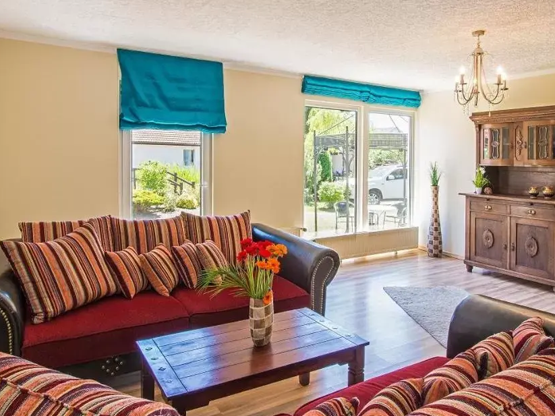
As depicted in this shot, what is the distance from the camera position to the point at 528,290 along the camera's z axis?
4819 mm

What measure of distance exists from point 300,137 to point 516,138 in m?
2.41

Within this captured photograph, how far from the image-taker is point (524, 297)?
4550 mm

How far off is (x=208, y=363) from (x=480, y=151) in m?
4.62

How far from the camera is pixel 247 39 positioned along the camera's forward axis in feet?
13.4

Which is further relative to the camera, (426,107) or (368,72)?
(426,107)

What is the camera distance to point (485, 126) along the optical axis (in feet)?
18.0

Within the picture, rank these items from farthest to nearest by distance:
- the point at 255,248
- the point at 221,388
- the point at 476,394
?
the point at 255,248, the point at 221,388, the point at 476,394

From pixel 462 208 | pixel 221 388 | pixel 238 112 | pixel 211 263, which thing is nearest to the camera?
pixel 221 388

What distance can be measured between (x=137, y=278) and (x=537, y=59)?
13.9ft

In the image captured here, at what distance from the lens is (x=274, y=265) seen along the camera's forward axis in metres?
2.27

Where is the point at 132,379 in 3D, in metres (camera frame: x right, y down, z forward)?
(-0.86, 1.03, 2.91)

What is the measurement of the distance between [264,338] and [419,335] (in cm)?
177

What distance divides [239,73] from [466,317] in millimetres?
3851

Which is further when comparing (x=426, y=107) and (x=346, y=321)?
(x=426, y=107)

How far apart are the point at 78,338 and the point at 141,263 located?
2.46ft

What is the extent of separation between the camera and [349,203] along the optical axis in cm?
630

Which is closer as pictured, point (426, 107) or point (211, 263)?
point (211, 263)

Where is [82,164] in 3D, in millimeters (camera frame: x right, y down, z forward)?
(-1752, -395, 4400)

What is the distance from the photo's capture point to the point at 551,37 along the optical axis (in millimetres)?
3805

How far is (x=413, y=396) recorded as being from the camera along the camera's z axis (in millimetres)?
1129

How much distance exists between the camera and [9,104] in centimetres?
408

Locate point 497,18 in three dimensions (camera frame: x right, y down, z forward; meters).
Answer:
(1.57, -1.35, 3.34)
